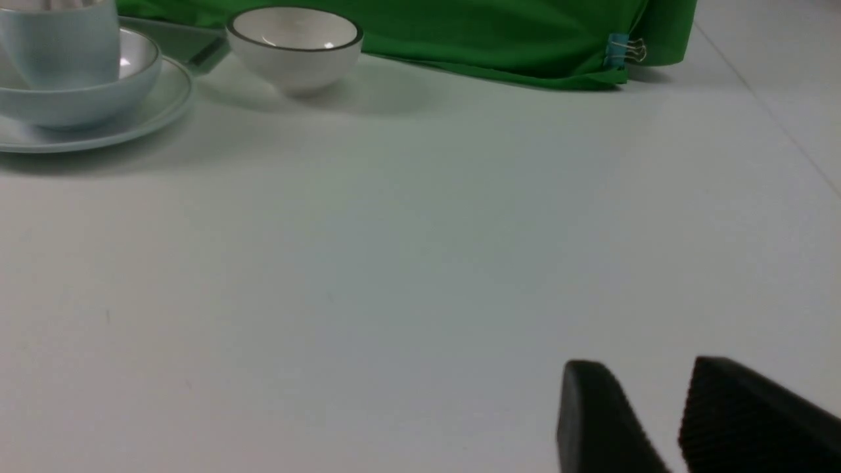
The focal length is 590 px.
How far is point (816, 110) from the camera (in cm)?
64.5
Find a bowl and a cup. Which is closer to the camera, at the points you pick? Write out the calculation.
Bowl: pixel (305, 31), depth: about 55.3 cm
Cup: pixel (60, 33), depth: about 38.0 cm
Depths: 38.0 < 55.3
Answer: cup
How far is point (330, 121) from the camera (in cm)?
50.5
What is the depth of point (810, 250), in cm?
42.2
